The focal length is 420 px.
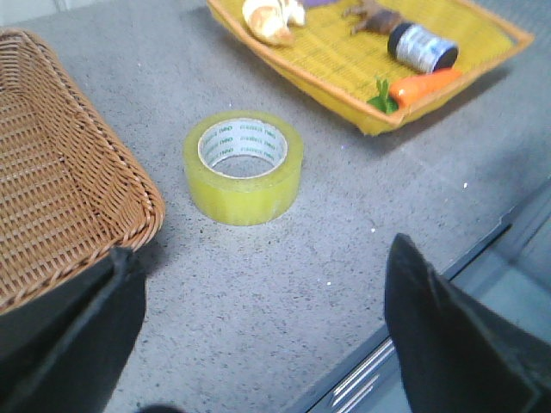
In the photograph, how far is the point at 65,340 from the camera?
74mm

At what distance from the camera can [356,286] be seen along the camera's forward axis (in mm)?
348

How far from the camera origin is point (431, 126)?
0.490 metres

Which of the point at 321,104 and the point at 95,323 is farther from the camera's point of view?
the point at 321,104

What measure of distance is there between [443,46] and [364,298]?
0.336 metres

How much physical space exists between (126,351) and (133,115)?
1.383 feet

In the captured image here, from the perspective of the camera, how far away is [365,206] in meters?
0.406

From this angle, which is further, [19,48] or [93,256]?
[19,48]

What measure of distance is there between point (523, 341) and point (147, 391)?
27.7cm

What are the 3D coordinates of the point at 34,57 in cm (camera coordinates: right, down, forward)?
(-25.1, -13.5, 44.1)

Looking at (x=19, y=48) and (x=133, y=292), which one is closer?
(x=133, y=292)

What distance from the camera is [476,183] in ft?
1.418

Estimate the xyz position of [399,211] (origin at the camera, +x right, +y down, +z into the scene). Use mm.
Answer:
(118, 23, 404)

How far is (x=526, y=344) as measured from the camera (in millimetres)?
71

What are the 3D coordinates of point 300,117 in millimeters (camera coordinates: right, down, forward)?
(29, -82, 492)

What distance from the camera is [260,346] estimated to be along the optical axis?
0.312 meters

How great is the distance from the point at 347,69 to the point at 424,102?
169 mm

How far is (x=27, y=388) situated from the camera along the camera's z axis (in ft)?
0.212

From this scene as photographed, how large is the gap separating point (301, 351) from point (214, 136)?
213 mm

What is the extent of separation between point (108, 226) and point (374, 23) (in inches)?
17.92

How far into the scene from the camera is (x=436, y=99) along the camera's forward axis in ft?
1.365

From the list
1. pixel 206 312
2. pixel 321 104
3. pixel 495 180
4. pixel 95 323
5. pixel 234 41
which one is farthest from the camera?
pixel 234 41

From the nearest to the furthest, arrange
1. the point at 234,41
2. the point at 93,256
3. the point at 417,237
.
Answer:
the point at 93,256, the point at 417,237, the point at 234,41
